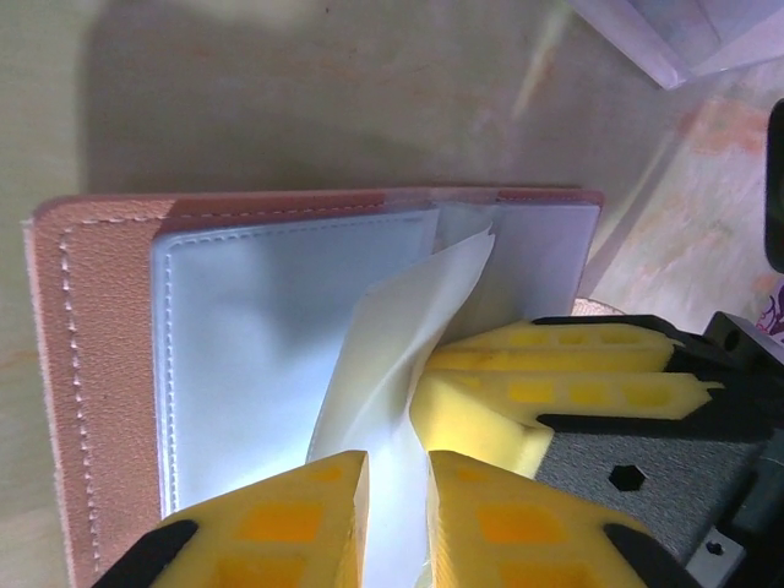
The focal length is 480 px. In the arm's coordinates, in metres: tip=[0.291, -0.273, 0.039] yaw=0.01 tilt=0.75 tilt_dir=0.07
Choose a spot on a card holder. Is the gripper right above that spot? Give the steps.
Card holder: pixel (245, 355)
Where the gripper would land: (344, 401)
Gap right in the image ≈ -0.019 m
Gap up in the image ≈ 0.018 m
Image right, in the arm's axes = (cos(yaw), sin(yaw)) = (cos(0.01), sin(0.01)) = (1.000, 0.010)
Image up, in the arm's axes = (-sin(yaw), cos(yaw)) = (-0.010, 1.000)
Move = gap right · image right + gap up · image up = -0.019 · (1.000, 0.010) + 0.018 · (-0.010, 1.000) = (-0.019, 0.018) m
New position = tip + move = (0.291, -0.273) + (-0.019, 0.018) = (0.272, -0.255) m
Length of the move = √((-0.019)² + 0.018²) = 0.026 m
Lined up (within 0.02 m)? 0.026 ≥ 0.02, so no
